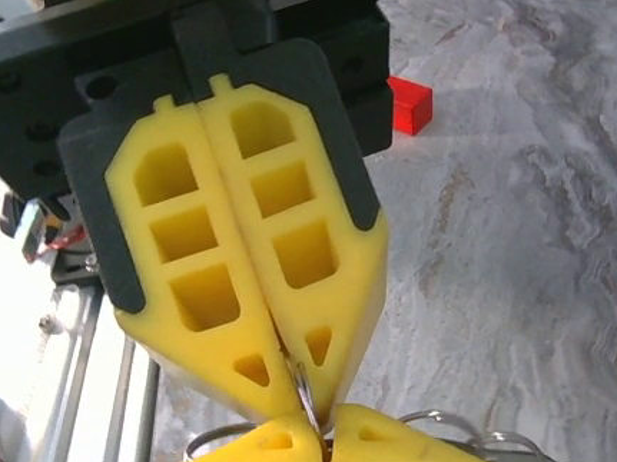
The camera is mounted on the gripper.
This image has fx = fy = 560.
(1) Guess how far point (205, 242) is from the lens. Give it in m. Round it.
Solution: 0.11 meters
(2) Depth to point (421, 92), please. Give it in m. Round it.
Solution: 0.44 meters
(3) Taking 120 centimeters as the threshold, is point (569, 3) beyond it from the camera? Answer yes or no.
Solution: No
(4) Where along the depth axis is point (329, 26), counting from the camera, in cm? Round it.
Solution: 14 centimeters
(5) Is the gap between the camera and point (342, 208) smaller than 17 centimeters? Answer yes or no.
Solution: Yes
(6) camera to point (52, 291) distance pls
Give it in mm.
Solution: 398 millimeters
